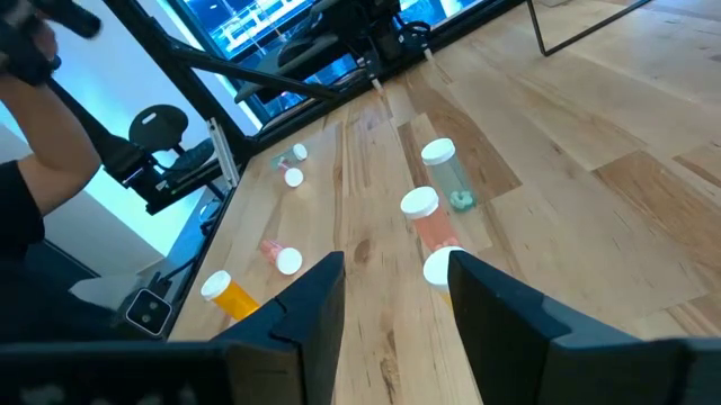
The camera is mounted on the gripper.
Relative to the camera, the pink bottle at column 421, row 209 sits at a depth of 24.0 cm.
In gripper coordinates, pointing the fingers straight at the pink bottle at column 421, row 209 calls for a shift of 2.4 cm to the right and 3.3 cm down.
